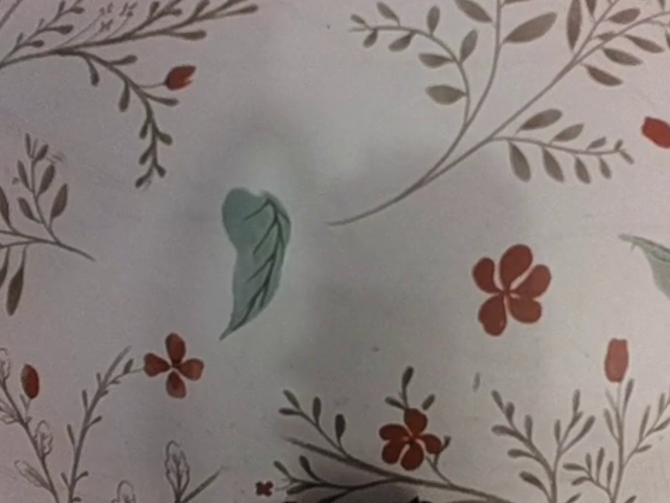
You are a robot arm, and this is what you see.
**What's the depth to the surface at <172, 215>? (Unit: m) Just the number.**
0.091

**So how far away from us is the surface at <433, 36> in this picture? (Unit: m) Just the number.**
0.087

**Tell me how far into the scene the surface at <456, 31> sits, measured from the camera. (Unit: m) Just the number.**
0.086

